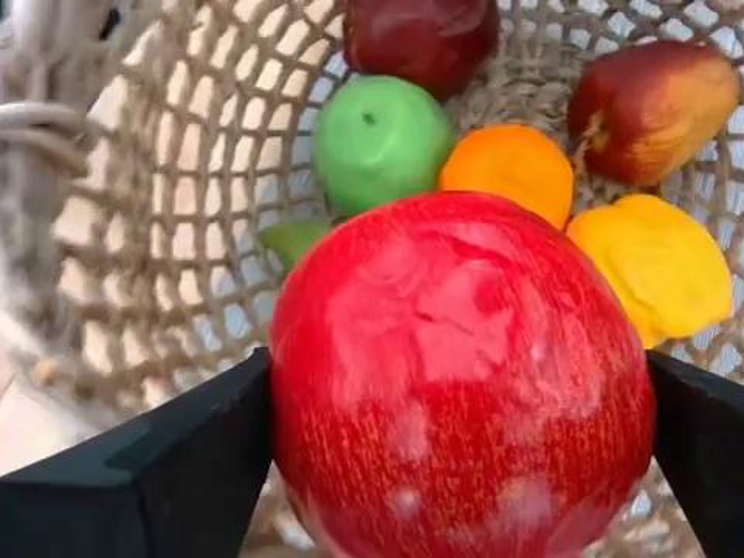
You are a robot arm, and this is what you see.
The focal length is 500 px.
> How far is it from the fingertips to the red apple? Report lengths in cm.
2.9 centimeters.
